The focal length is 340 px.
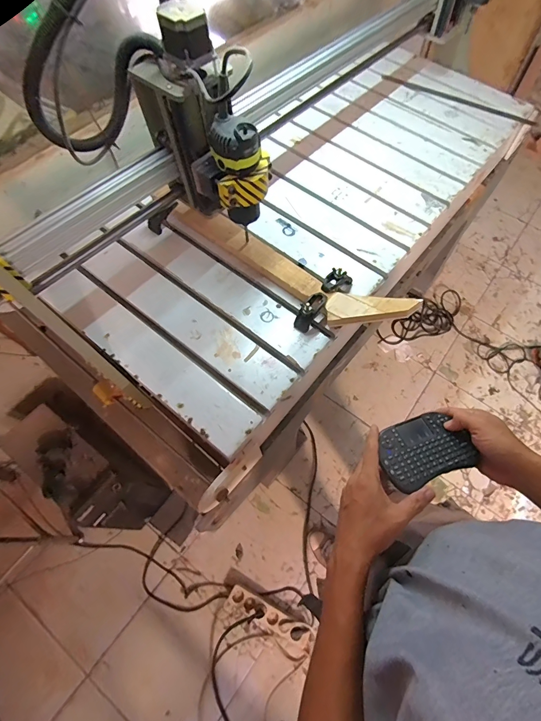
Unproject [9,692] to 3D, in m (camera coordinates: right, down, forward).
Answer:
(-0.754, 0.980, 1.124)

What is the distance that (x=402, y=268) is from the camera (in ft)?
2.605

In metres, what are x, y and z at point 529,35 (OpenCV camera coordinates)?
(1.244, -1.554, 1.484)

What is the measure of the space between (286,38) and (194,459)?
4.966 ft

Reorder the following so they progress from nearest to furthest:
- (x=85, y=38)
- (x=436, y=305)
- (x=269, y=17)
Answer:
(x=85, y=38) → (x=269, y=17) → (x=436, y=305)

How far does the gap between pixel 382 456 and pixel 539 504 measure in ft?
0.645

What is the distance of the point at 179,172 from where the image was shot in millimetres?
643

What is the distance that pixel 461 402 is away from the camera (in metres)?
1.404

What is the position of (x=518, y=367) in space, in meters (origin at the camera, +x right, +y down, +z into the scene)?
(1.158, 0.032, 1.455)

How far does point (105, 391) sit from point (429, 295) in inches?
57.52

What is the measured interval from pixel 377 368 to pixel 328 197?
2.828 ft

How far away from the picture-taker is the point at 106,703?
1.094 metres

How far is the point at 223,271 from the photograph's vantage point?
770mm

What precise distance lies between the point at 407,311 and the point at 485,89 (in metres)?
0.991

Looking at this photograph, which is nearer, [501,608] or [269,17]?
[501,608]

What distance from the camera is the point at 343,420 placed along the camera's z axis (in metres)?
1.415

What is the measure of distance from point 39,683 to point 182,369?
3.838 feet

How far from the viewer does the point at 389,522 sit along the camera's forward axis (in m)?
0.391

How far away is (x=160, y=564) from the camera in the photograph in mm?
1235

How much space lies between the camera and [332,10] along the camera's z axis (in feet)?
4.231

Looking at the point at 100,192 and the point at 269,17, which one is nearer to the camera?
the point at 100,192

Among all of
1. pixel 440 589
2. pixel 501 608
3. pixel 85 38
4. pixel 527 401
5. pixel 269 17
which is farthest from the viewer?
pixel 527 401
